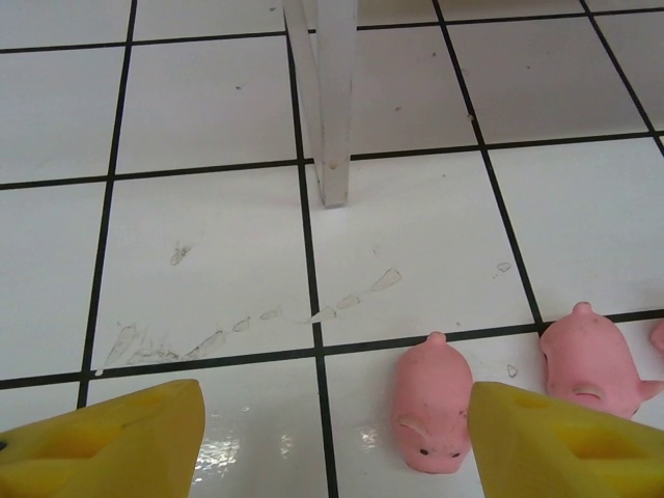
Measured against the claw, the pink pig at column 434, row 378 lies right.
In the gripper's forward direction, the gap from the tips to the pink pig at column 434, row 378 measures 4.6 centimetres.
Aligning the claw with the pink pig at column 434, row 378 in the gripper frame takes 3.7 centimetres to the right and 3.6 centimetres down.
